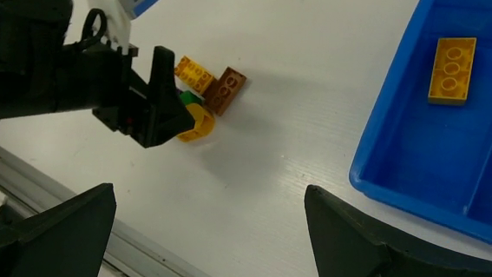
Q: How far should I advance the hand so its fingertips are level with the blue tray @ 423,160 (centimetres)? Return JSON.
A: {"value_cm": 13.1}
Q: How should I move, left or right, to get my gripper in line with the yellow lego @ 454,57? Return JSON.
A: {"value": "right"}
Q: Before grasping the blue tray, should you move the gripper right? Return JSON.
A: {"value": true}
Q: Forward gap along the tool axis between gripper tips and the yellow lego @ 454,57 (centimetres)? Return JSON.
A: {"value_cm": 20.6}
